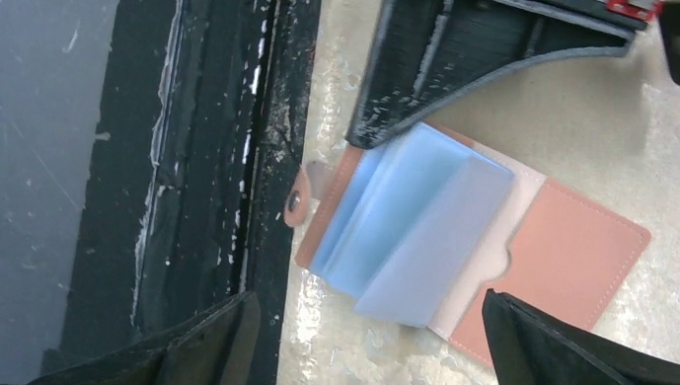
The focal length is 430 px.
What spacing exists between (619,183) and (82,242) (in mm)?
338

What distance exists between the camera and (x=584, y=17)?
0.513 feet

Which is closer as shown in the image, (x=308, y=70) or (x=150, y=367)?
(x=150, y=367)

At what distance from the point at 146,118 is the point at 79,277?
115 millimetres

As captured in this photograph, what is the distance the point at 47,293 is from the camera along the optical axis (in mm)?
301

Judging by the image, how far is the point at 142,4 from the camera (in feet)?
1.016

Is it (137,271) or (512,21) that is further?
(137,271)

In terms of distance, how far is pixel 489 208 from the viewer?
210 mm

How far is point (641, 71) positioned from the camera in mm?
229

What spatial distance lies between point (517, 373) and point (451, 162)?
10.4 cm

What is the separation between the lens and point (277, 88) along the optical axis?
285 mm

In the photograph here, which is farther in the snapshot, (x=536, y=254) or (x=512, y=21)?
(x=536, y=254)

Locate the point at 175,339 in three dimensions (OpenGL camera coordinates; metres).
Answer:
(-0.037, -0.033, -0.099)

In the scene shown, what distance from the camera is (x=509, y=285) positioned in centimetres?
21.7

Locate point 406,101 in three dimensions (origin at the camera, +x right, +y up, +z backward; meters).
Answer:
(0.030, 0.040, -0.190)

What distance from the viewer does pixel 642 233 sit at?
0.208 meters

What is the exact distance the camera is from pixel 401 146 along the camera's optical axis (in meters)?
0.199

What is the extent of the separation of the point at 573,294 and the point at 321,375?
5.95 inches

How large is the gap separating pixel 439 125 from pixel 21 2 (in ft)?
1.047

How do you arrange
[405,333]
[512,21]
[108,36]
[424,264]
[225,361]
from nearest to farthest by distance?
[225,361], [512,21], [424,264], [405,333], [108,36]

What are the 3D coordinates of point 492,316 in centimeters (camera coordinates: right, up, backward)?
(5.0, -4.0, -13.4)

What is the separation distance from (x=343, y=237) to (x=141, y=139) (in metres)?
0.165

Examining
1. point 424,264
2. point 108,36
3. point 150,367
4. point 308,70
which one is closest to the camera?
point 150,367
